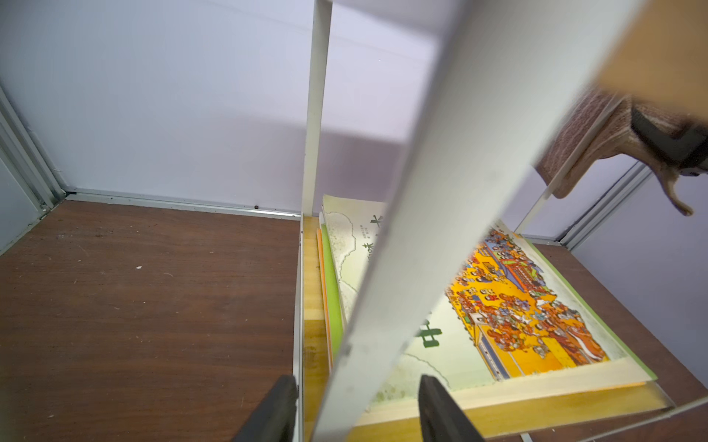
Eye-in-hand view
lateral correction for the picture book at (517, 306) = right
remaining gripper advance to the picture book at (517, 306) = 99mm
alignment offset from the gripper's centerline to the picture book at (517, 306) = 139mm right / 61mm down
